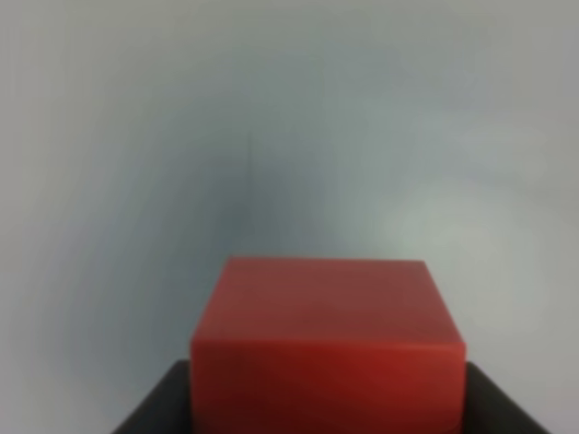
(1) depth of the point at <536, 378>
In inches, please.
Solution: about 11.5 inches
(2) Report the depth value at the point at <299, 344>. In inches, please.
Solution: about 3.8 inches
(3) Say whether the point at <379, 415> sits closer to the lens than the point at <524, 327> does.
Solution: yep
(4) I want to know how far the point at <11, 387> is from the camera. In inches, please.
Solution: about 12.4 inches
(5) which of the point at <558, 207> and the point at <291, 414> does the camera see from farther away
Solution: the point at <558, 207>
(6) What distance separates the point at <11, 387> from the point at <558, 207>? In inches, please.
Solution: about 10.2 inches
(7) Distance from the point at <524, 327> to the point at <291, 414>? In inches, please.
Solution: about 8.7 inches
